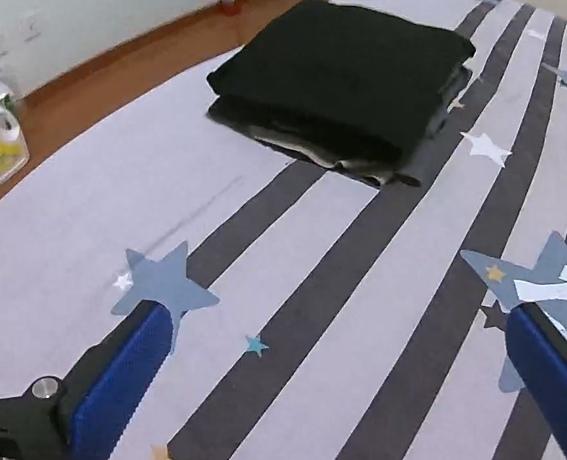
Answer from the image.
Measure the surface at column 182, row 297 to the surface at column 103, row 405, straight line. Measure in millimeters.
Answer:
About 253 millimeters.
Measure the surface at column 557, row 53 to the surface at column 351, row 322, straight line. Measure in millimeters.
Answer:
About 780 millimeters.
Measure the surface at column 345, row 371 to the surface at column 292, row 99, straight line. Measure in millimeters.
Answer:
About 282 millimeters.
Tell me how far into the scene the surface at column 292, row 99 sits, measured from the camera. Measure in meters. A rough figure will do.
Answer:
About 0.41 meters.
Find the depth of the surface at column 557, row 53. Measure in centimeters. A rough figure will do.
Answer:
About 65 centimeters.
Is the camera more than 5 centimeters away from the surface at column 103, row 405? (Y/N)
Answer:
Y.
